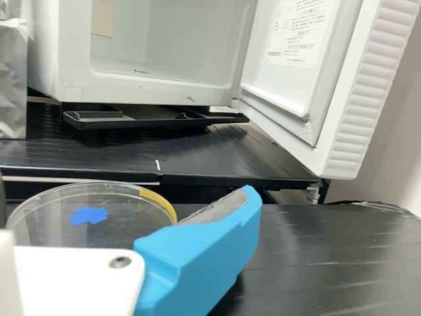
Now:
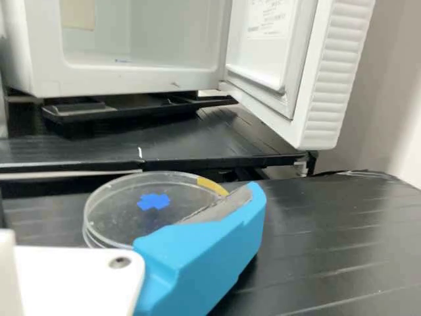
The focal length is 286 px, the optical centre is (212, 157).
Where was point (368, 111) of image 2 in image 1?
[382, 144]
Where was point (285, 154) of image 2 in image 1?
[299, 178]
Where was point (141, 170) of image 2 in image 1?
[158, 183]
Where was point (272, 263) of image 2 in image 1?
[300, 294]
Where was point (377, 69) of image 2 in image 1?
[395, 104]
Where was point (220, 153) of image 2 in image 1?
[235, 172]
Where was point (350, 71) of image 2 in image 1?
[377, 107]
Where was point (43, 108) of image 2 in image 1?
[64, 112]
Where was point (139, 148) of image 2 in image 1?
[156, 160]
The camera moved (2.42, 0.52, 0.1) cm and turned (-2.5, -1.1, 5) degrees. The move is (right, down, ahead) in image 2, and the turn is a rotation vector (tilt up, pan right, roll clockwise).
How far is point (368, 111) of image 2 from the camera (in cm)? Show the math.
Match in image 1: (382, 144)
Lens distortion: small
Without the rotation = (382, 144) rotated by (2.5, 1.1, -5) degrees = (388, 116)
Parallax in x = 388 - 368 = 20 px
Pixels from centre = 388 - 212 = 176 px
Depth = (focal length * move right - pixels from centre * move ahead) / parallax = (286 * 2.42 - 176 * 0.1) / 20 = (692.12 - 17.6) / 20 = 674.52 / 20 = 33.7 cm
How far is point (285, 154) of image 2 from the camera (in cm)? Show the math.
Match in image 1: (299, 178)
Lens distortion: small
Without the rotation = (299, 178) rotated by (2.5, 1.1, -5) degrees = (306, 158)
Parallax in x = 306 - 285 = 21 px
Pixels from centre = 306 - 212 = 94 px
Depth = (focal length * move right - pixels from centre * move ahead) / parallax = (286 * 2.42 - 94 * 0.1) / 21 = (692.12 - 9.4) / 21 = 682.72 / 21 = 32.5 cm
